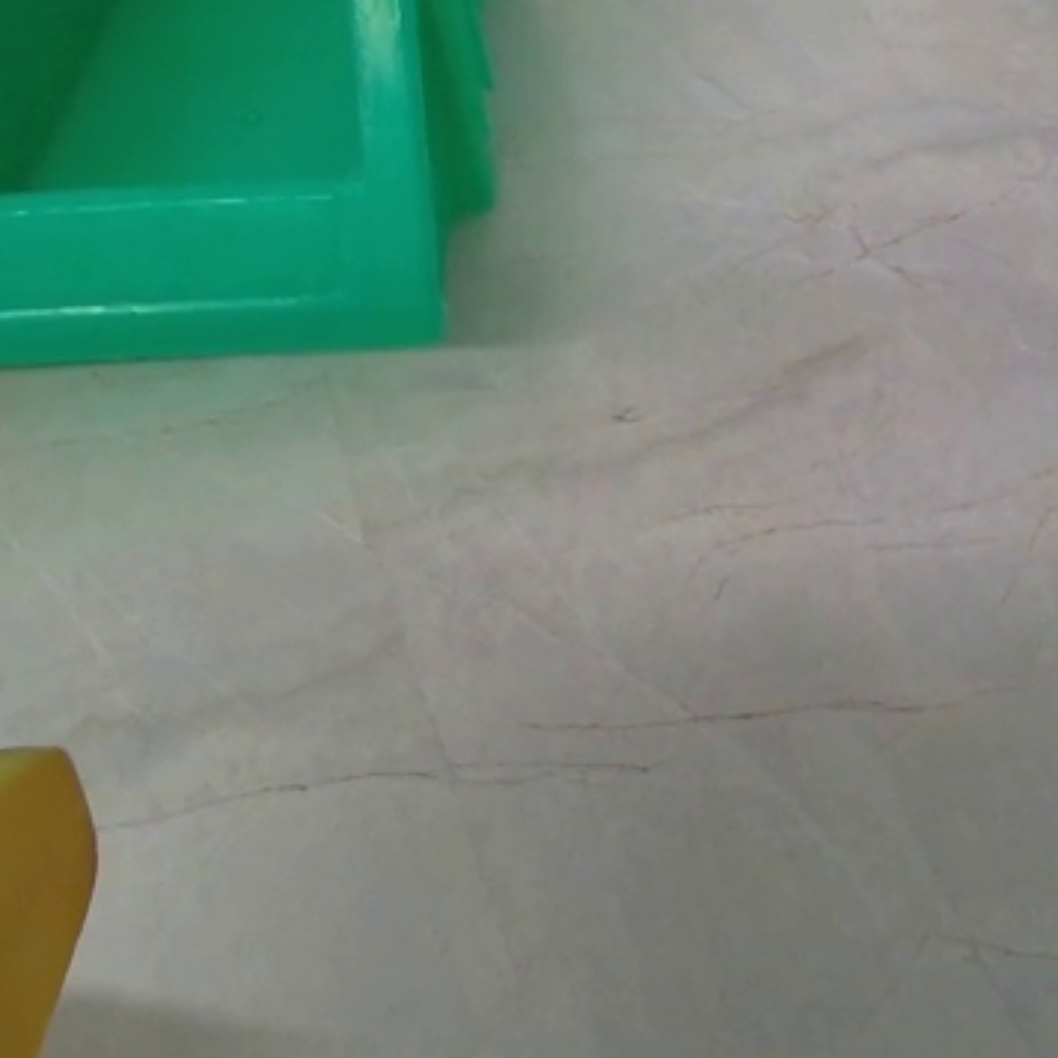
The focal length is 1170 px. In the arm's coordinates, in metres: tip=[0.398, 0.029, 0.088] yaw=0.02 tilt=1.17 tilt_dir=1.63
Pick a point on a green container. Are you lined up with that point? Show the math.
Green container: at (96, 13)
Spot straight below the gripper: (715, 1019)
Offset right in the picture: about -0.150 m
Offset up in the picture: about 0.231 m
Picture right, in the arm's axes = (cos(yaw), sin(yaw)) = (cos(0.02), sin(0.02)) = (1.000, 0.020)
Picture up, in the arm's axes = (-sin(yaw), cos(yaw)) = (-0.020, 1.000)
Move = offset right * picture right + offset up * picture up = -0.150 * (1.000, 0.020) + 0.231 * (-0.020, 1.000) = (-0.155, 0.228) m
Goal = tip + move = (0.398, 0.029) + (-0.155, 0.228) = (0.243, 0.257) m
Distance to move = sqrt((-0.155)^2 + 0.228^2) = 0.276 m
Lined up (within 0.02 m)? 0.276 >= 0.02, so no
